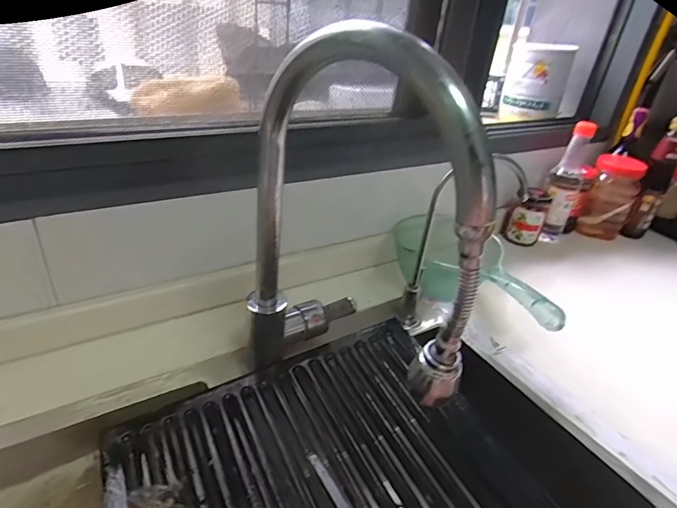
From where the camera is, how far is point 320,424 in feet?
1.45

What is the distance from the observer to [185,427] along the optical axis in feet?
1.44

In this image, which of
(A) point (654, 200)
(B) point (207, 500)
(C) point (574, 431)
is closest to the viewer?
(B) point (207, 500)

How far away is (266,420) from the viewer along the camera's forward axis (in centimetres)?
44.5

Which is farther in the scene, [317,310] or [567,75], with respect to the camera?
[567,75]

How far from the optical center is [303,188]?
0.66 metres

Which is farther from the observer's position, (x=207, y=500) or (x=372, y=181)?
(x=372, y=181)

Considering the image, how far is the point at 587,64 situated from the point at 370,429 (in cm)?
86.4

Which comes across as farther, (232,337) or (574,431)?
(232,337)

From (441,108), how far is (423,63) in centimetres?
2.7

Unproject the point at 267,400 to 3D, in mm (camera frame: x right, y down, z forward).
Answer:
(-75, 154, 466)

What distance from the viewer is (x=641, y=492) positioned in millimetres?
442

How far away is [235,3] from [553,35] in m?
0.74

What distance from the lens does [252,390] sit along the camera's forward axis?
47.3 centimetres

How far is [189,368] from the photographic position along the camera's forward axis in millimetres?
527

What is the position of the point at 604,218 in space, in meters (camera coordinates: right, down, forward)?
(0.523, -0.070, 0.871)

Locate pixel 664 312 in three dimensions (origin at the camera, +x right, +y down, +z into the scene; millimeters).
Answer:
(757, 137, 1027)

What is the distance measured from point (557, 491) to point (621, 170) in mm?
642

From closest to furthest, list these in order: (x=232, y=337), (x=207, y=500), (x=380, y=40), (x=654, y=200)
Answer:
1. (x=380, y=40)
2. (x=207, y=500)
3. (x=232, y=337)
4. (x=654, y=200)

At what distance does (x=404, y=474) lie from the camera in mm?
403

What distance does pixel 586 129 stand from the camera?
73.6 cm

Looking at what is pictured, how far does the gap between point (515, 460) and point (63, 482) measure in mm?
449

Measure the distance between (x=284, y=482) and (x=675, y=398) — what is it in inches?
50.50
